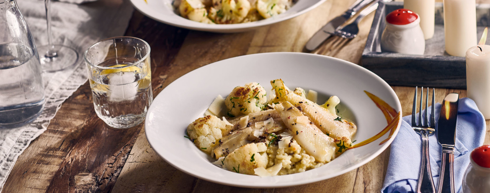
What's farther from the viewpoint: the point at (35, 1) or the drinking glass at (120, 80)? point at (35, 1)
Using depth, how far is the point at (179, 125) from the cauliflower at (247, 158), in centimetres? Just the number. 10.6
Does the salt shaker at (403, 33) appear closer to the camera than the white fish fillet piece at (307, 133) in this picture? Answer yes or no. no
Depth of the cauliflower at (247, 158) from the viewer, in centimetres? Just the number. 55.8
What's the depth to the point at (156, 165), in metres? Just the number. 0.630
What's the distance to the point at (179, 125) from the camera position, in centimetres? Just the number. 62.8
